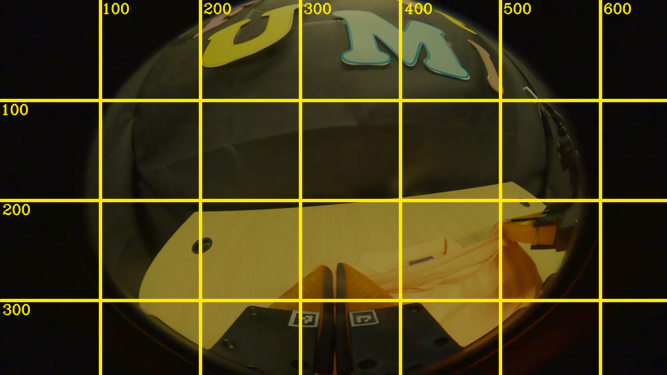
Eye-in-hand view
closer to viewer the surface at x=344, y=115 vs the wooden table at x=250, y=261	The wooden table at x=250, y=261
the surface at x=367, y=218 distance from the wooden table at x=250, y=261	22.7 cm
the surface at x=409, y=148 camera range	34.0 cm
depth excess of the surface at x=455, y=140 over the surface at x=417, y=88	5.3 cm
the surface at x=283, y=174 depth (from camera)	37.1 cm
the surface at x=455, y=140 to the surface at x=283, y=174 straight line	44.1 cm
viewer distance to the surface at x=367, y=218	30.9 cm
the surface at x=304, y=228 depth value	29.9 cm
